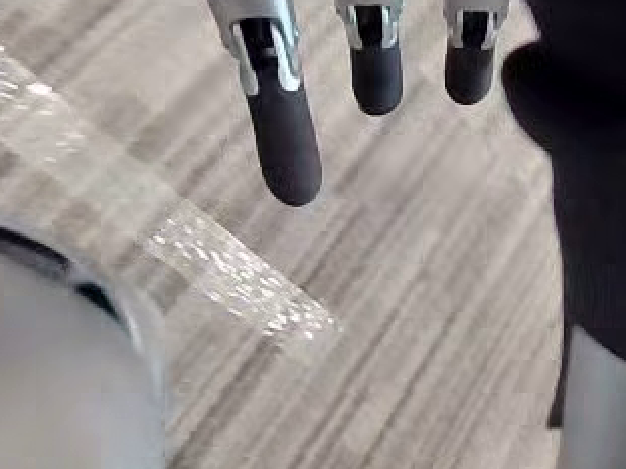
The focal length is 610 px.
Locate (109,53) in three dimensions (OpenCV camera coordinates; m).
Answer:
(-0.178, -0.164, 0.592)

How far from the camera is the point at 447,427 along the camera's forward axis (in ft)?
2.449

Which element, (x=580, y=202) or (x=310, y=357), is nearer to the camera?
(x=580, y=202)

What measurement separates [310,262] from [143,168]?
0.189m

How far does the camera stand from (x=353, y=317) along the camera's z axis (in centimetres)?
69.2

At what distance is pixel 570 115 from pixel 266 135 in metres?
0.100

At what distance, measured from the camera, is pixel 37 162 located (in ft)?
1.882

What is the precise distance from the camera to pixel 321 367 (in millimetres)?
681

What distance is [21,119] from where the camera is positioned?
0.567 meters

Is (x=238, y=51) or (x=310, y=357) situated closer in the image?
(x=238, y=51)

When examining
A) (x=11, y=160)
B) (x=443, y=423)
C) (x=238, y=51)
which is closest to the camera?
(x=238, y=51)

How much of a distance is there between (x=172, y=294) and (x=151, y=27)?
0.251 metres

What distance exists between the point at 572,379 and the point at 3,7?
59.6 cm

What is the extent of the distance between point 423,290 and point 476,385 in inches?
5.75

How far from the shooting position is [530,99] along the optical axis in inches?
2.63

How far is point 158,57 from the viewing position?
608 millimetres

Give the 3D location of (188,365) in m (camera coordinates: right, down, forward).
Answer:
(-0.112, 0.123, 0.628)

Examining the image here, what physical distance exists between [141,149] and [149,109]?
0.038 meters

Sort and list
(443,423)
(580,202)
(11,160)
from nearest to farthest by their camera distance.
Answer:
(580,202) → (11,160) → (443,423)

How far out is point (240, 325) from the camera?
64.6 centimetres

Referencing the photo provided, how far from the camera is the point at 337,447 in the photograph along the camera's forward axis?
69.3cm

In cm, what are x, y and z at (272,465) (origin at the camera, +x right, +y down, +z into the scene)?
(-3.6, 23.5, 66.5)

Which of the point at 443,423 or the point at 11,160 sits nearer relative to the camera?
the point at 11,160
